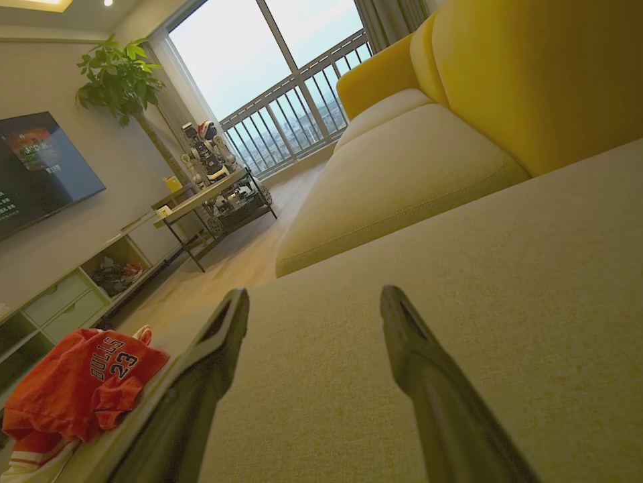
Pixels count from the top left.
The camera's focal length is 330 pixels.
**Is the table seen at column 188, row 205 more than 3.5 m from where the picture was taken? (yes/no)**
No.

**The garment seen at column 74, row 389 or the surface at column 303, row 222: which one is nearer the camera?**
The garment seen at column 74, row 389.

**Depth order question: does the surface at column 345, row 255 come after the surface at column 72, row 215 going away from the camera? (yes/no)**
No.

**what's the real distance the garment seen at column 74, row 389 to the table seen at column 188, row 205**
About 2.067 m.

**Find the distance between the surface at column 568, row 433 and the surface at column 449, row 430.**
About 0.173 m.

